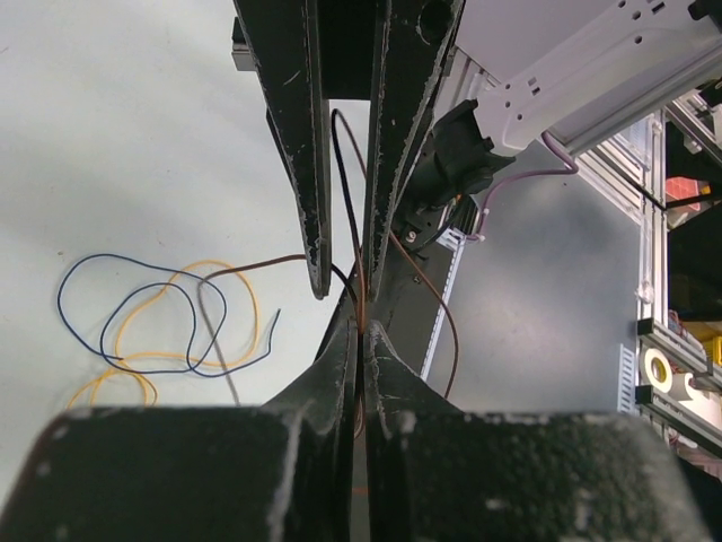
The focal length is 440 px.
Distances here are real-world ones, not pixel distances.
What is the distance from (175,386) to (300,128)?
33.3 centimetres

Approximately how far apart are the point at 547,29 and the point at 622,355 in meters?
0.527

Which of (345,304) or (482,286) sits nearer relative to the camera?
(345,304)

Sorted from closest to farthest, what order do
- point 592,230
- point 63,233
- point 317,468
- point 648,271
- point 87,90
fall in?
point 317,468 < point 63,233 < point 87,90 < point 592,230 < point 648,271

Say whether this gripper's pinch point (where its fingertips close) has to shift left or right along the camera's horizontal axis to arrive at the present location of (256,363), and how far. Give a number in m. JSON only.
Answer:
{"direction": "left", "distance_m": 0.103}

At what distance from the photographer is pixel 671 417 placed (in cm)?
71.5

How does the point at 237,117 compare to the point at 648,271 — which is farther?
the point at 648,271

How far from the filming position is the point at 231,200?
46.6cm

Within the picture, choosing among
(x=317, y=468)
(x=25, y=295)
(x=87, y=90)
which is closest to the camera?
(x=317, y=468)

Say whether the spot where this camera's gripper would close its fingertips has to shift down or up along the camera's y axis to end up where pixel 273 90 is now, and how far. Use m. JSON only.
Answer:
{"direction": "up", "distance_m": 0.067}

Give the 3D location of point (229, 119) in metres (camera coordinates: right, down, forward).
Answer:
(-0.152, -0.175, 0.494)

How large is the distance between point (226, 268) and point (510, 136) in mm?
314

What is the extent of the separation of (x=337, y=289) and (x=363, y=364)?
393 millimetres

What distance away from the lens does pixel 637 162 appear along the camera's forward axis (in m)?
0.949

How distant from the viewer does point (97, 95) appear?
1.412 ft

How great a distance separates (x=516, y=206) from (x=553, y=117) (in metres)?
0.288

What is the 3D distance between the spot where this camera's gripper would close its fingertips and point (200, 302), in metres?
0.310

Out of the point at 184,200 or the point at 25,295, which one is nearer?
the point at 25,295

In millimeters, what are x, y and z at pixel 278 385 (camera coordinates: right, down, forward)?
(-85, 108, 431)

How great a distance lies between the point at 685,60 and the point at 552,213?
0.270 meters

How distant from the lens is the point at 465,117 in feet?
1.539

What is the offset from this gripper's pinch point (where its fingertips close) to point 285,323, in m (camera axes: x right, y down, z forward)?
(-0.079, 0.033, 0.305)

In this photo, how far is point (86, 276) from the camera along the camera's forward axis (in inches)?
14.86

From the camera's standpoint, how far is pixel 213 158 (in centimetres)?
47.0

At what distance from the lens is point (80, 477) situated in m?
0.031

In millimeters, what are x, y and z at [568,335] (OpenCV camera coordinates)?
(308, 93, 665)

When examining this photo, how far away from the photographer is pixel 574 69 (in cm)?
38.5
